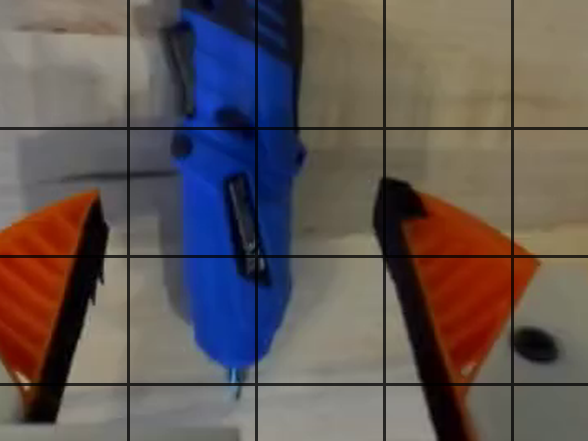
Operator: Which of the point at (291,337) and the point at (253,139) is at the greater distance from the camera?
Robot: the point at (291,337)
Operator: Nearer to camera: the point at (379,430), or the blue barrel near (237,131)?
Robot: the blue barrel near (237,131)
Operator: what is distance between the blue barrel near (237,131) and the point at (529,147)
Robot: approximately 7.2 inches
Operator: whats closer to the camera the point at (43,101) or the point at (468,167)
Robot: the point at (43,101)
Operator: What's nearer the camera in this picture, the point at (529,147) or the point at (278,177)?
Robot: the point at (278,177)
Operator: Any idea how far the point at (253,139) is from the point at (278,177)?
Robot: approximately 0.8 inches
